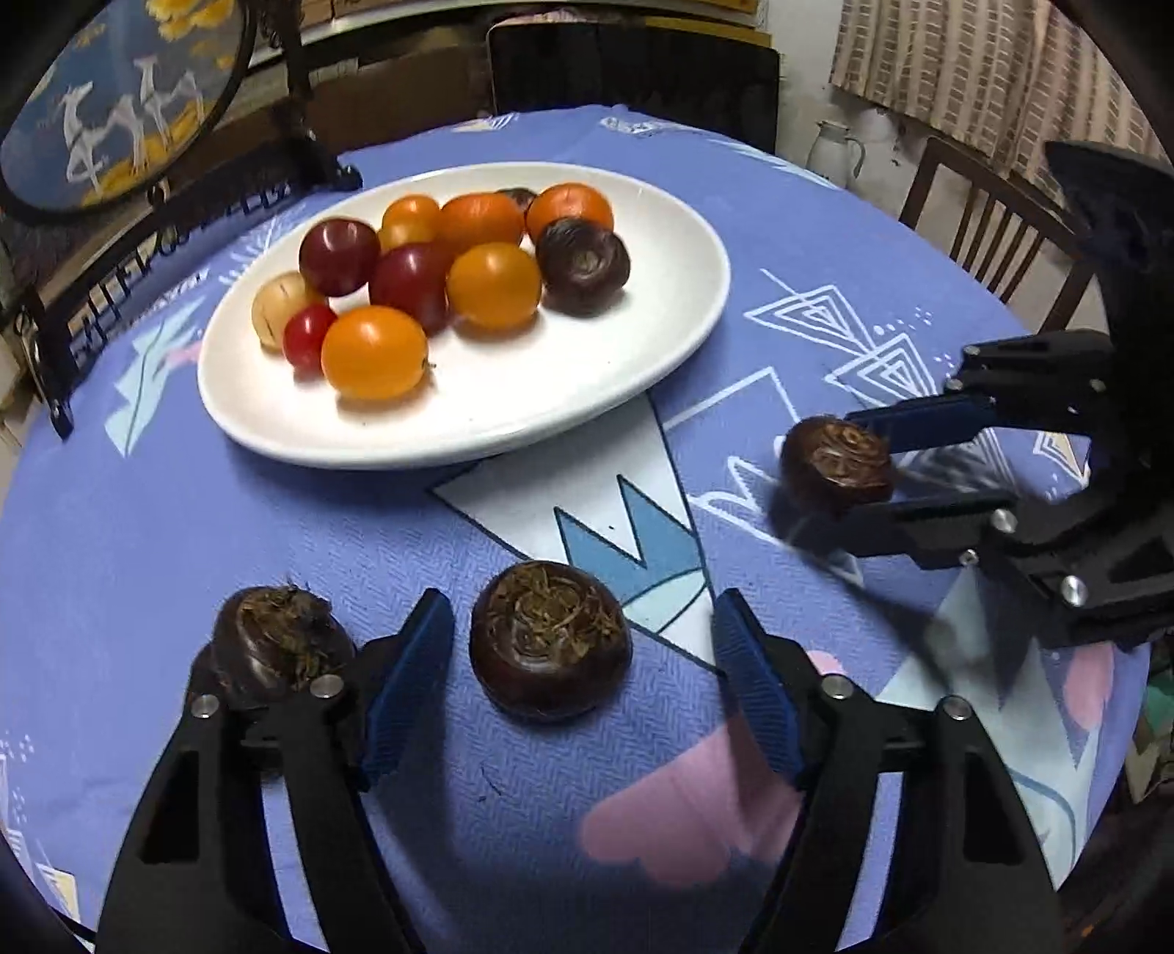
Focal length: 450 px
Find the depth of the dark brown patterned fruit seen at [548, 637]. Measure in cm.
Approximately 9.6 cm.
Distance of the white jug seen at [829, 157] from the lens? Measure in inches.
Roughly 36.4 in.
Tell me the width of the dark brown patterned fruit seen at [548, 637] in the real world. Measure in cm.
About 3.8 cm, judging by the image.
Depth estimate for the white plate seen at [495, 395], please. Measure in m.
Around 0.161 m.
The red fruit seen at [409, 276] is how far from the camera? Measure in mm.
156 mm from the camera.
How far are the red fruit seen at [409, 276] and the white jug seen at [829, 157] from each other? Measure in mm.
Looks like 1420 mm.
